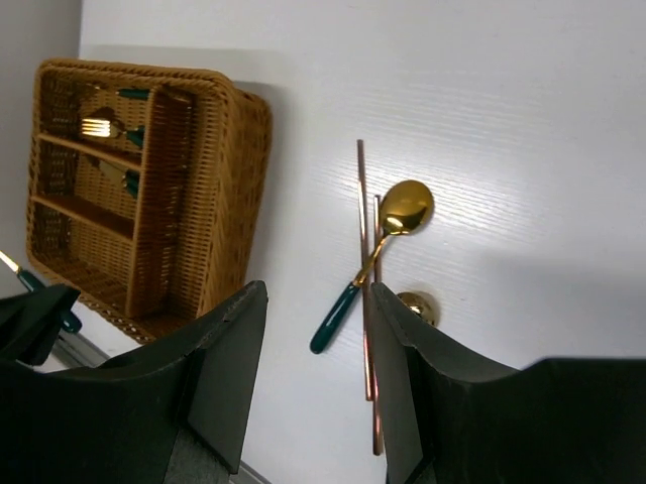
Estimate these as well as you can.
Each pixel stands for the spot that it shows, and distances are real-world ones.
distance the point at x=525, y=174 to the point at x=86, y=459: 29.0 cm.
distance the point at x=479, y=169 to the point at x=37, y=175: 59.2 cm.
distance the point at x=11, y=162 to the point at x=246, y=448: 56.4 cm.
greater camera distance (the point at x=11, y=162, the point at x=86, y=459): The point at x=11, y=162.
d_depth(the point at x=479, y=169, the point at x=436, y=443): 23.2 cm.
